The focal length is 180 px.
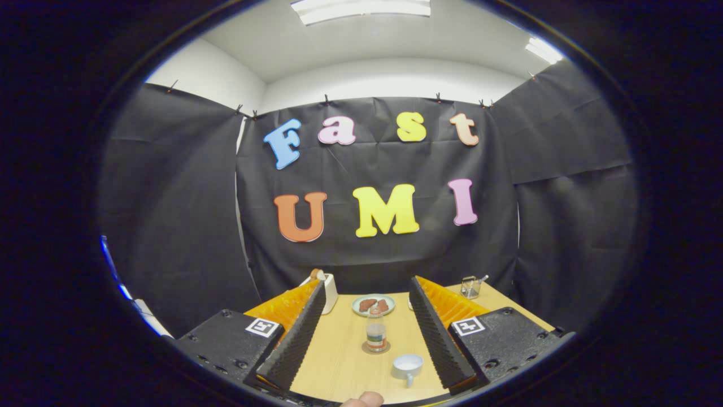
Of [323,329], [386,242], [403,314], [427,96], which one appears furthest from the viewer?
[427,96]

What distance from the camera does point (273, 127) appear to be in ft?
3.461

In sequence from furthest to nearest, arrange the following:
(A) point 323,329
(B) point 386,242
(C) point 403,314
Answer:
(B) point 386,242
(C) point 403,314
(A) point 323,329

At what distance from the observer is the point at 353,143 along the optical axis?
1.053m

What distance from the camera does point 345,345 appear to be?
460 mm

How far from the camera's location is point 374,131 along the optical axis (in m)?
1.059

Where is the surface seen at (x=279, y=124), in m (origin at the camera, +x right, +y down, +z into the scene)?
(-0.614, -0.691, 1.060)

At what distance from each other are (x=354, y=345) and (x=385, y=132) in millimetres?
1242

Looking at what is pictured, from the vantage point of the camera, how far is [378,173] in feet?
3.400

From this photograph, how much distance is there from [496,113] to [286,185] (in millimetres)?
1695

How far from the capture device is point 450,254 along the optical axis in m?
0.971

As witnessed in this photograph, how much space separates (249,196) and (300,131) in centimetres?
58.4

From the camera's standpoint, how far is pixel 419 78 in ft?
3.703

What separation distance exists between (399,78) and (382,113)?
55.5 cm

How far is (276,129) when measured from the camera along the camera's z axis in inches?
41.47

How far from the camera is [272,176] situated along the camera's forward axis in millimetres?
1030

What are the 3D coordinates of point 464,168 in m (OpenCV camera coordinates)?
(0.611, -0.301, 1.019)

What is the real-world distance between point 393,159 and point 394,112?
1.347ft

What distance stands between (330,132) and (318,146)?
0.133m

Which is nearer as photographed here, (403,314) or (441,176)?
(403,314)

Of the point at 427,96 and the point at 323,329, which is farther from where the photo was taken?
the point at 427,96

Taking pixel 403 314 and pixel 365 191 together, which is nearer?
pixel 403 314

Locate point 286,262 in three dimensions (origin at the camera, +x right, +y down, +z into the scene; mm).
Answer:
(-477, 347, 981)
